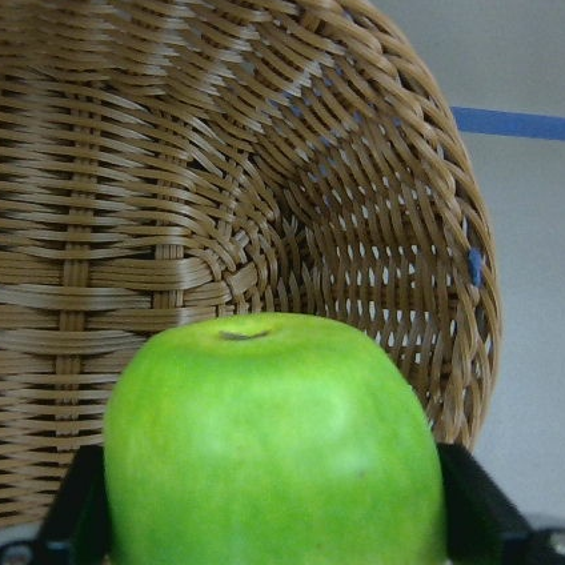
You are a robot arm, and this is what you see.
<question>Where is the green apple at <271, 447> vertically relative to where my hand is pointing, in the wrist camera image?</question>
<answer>Roughly 19 millimetres up.</answer>
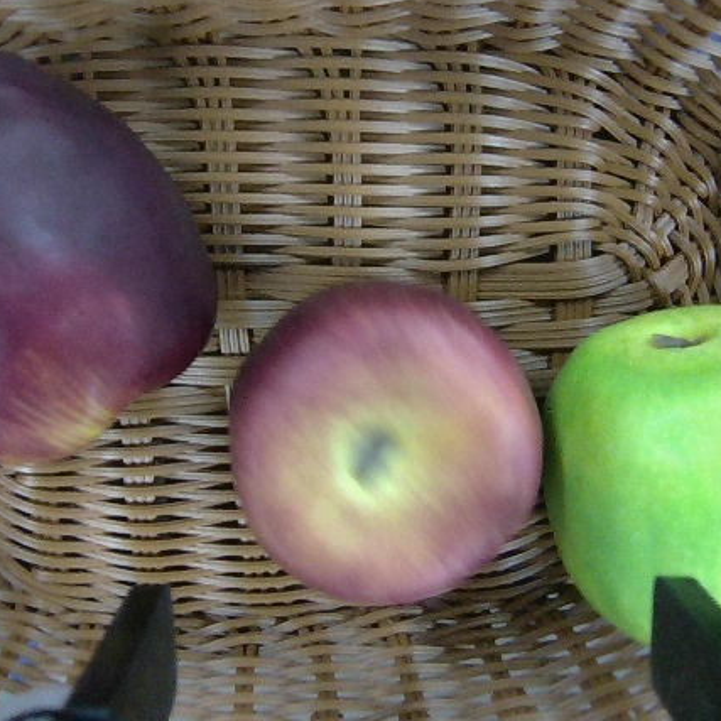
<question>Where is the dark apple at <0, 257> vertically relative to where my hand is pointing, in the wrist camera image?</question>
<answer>Roughly 70 millimetres up.</answer>
